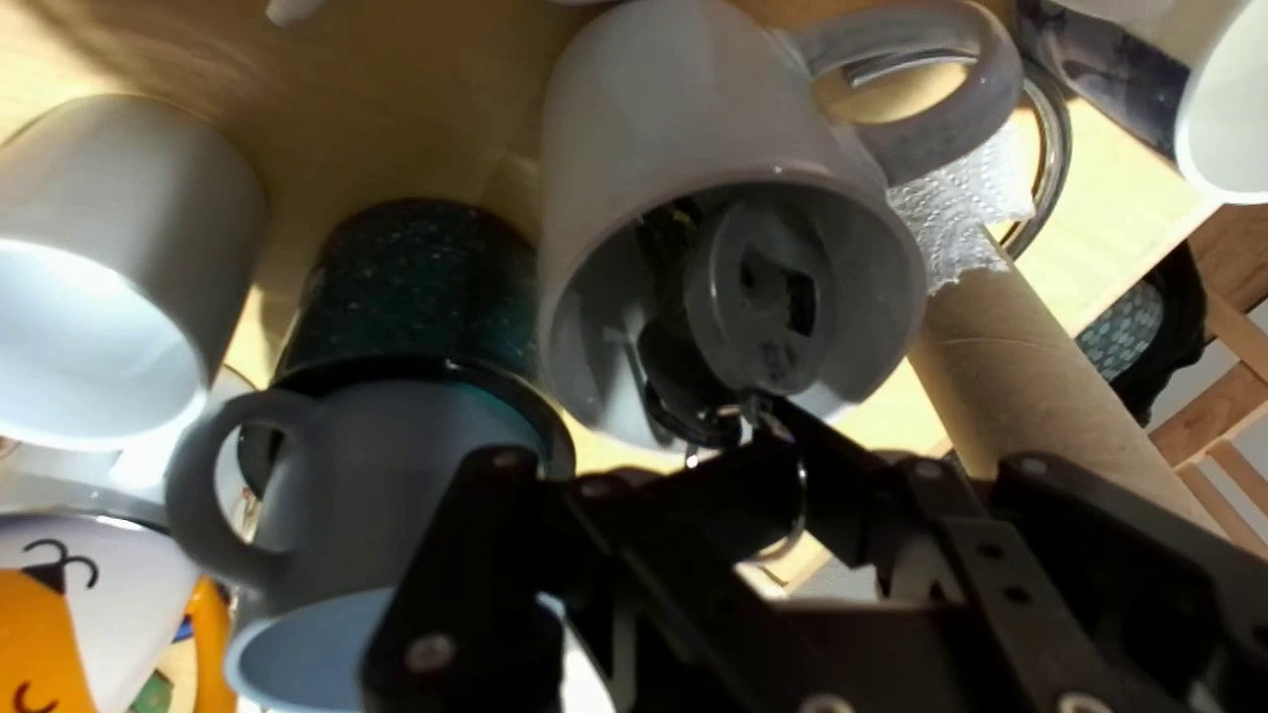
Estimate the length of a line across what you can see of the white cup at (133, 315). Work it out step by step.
True size ≈ 10.6 cm
Opposite edges: (133, 97), (133, 439)
Size in pixels = 439 - 97 = 342 px
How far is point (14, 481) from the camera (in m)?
0.239
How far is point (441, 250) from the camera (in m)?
0.244
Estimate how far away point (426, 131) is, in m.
0.249
